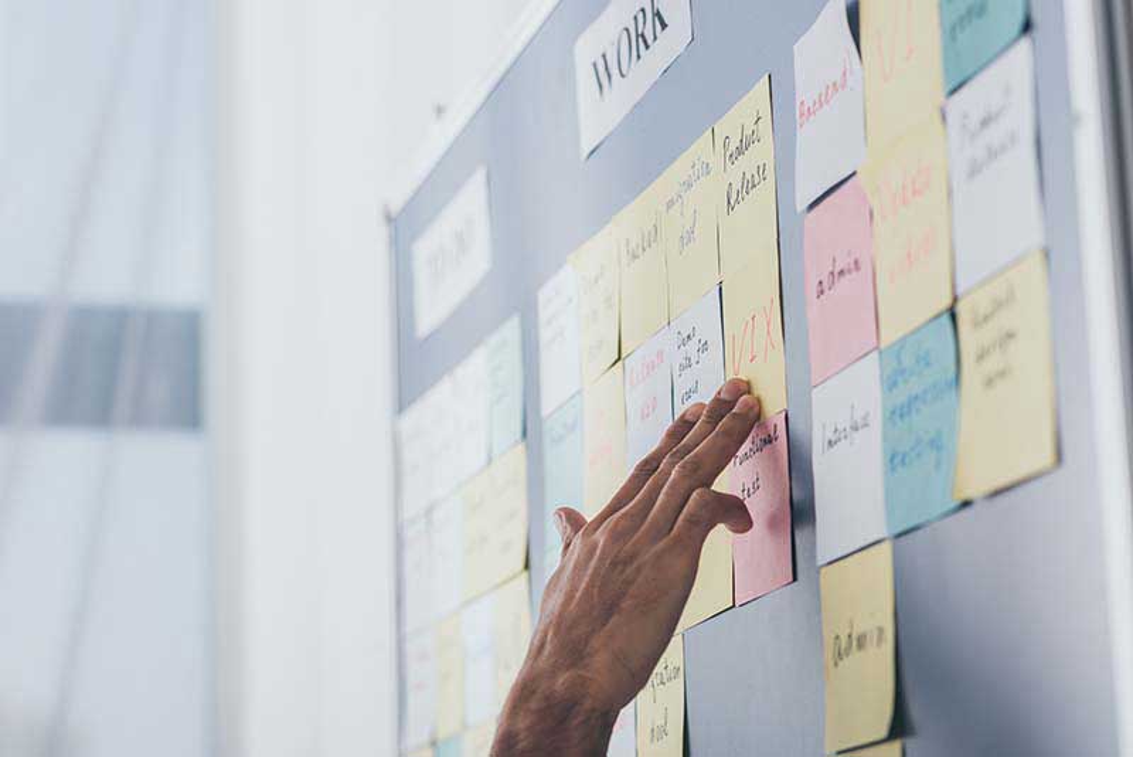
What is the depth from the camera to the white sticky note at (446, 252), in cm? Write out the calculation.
Edge pixels: (484, 167), (418, 336)
True size across the line of sight ~ 11.3 cm
Size in the image = sqrt((484 - 418)**2 + (336 - 167)**2) = 181 px
Focal length ~ 2980 px
Depth = focal length * true size / size in the image = 2980 * 11.3 / 181 = 186.0 cm
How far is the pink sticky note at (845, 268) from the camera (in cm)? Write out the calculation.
Edge pixels: (834, 189), (845, 368)
True size across the line of sight ~ 7.9 cm
Size in the image = sqrt((845 - 834)**2 + (368 - 189)**2) = 179 px
Depth = focal length * true size / size in the image = 2980 * 7.9 / 179 = 131.5 cm
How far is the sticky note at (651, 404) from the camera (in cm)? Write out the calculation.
Edge pixels: (666, 327), (630, 465)
True size across the line of sight ~ 7.2 cm
Size in the image = sqrt((666 - 630)**2 + (465 - 327)**2) = 143 px
Depth = focal length * true size / size in the image = 2980 * 7.2 / 143 = 150.0 cm
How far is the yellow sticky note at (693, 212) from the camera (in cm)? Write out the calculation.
Edge pixels: (710, 129), (670, 318)
True size across the line of sight ~ 9.5 cm
Size in the image = sqrt((710 - 670)**2 + (318 - 129)**2) = 193 px
Depth = focal length * true size / size in the image = 2980 * 9.5 / 193 = 146.7 cm
